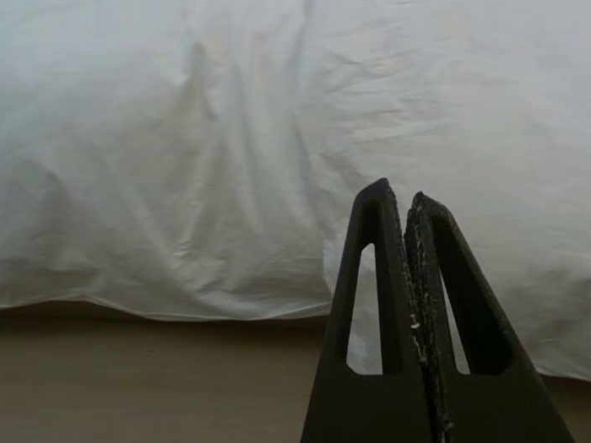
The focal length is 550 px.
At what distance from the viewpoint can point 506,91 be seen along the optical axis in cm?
44.9

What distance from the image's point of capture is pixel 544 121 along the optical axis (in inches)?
17.16

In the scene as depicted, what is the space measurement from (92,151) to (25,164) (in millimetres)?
77

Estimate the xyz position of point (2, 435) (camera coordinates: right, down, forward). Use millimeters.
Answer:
(-449, 334, 908)

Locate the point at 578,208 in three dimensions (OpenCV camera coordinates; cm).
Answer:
(23.2, -1.1, 42.5)

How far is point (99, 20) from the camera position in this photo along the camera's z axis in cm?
60.4

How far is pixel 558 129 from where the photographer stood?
43.1 centimetres

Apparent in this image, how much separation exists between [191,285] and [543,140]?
1.411ft

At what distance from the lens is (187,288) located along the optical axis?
2.216 ft

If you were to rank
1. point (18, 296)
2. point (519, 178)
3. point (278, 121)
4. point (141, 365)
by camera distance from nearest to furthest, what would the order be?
1. point (519, 178)
2. point (278, 121)
3. point (18, 296)
4. point (141, 365)

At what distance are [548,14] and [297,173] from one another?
272 mm

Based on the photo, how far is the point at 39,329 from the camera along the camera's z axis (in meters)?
1.051

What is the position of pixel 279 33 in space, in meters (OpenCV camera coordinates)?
(-0.014, -0.187, 0.558)

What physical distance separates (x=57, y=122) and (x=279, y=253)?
264 mm

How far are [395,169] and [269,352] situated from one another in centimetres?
55.5

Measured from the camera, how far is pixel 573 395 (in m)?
0.820

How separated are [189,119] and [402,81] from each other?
8.90 inches

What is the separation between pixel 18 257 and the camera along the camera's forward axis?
70.2 centimetres

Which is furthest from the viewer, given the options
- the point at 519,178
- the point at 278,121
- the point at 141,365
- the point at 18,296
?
the point at 141,365

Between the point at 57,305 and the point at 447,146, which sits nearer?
the point at 447,146

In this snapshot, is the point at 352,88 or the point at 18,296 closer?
the point at 352,88

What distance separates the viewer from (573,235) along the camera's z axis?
429mm

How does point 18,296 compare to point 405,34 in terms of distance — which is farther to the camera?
point 18,296
